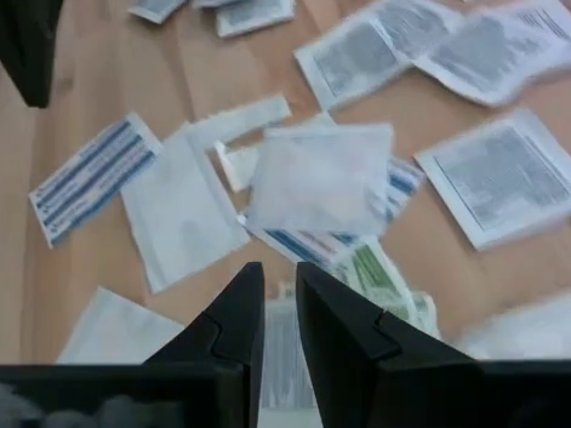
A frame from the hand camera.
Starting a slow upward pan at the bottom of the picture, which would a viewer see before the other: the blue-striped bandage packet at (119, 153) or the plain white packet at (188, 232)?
The plain white packet.

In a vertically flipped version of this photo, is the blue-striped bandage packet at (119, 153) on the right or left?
Left.

